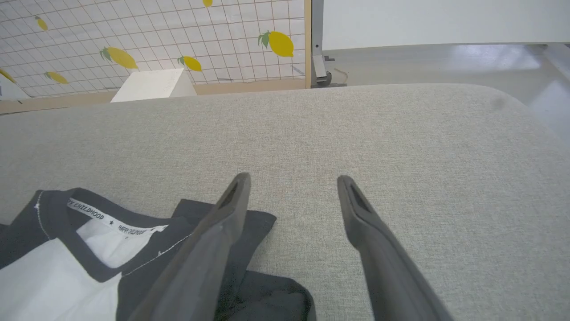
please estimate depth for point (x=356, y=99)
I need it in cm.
31.9

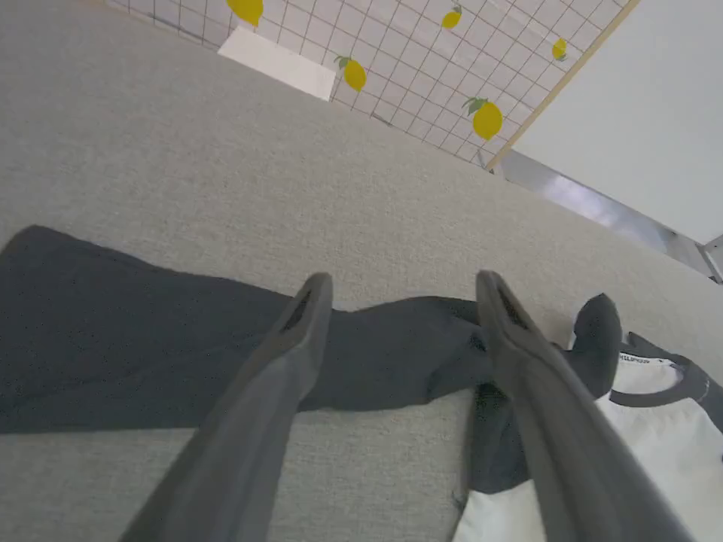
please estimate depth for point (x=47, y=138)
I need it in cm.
23.8

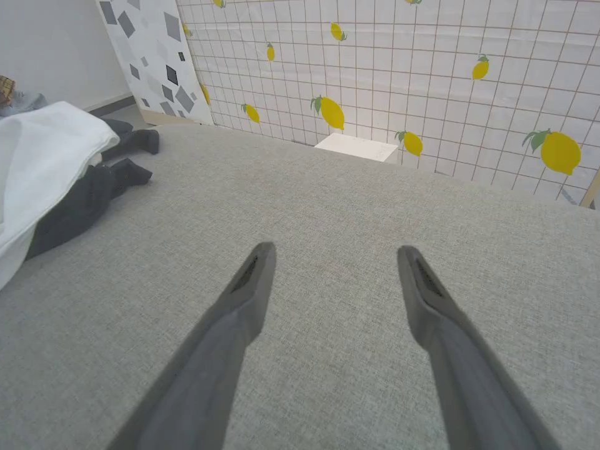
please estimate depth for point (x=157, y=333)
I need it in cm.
19.7

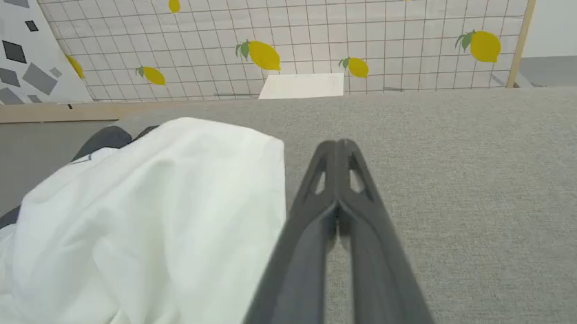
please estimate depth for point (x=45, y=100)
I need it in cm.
115.0

